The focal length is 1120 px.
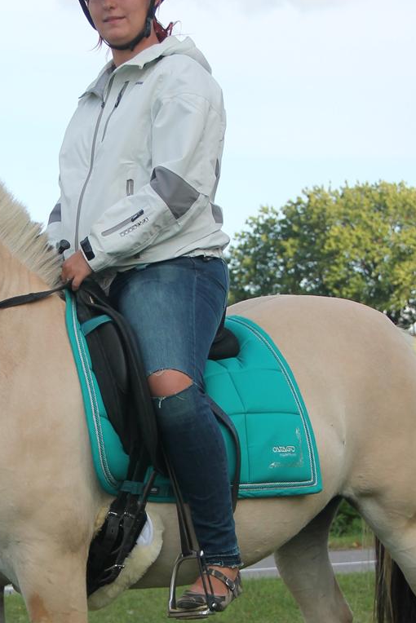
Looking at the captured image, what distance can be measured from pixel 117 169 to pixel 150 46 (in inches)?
22.3

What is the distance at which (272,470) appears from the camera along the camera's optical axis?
4715 millimetres

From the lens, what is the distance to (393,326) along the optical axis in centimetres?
562

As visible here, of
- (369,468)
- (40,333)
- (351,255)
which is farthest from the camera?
(351,255)

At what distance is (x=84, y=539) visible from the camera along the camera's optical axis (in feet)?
13.5

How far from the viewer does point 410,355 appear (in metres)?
5.63

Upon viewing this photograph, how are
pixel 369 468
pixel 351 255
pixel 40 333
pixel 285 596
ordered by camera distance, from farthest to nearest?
pixel 351 255 > pixel 285 596 > pixel 369 468 > pixel 40 333

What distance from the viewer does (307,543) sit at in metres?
5.57

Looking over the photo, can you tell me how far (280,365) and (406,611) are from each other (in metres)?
1.53

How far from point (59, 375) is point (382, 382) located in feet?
5.93

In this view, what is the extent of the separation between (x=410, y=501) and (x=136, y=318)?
174cm

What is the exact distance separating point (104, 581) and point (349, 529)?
13099 millimetres

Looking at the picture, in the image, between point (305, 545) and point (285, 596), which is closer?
point (305, 545)

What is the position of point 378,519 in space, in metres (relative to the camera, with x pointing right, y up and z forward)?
(0.80, -0.98, 5.31)

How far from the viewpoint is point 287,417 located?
189 inches

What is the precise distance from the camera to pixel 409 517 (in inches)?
209

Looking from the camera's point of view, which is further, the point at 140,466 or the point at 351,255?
the point at 351,255

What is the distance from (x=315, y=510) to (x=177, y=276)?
130cm

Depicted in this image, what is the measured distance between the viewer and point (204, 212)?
464cm

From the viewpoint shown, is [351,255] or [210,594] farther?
[351,255]

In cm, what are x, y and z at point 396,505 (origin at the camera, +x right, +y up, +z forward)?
(88, -91, 528)

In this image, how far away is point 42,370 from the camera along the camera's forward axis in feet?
13.7

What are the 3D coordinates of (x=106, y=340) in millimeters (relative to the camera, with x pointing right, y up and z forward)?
(-394, -112, 4347)
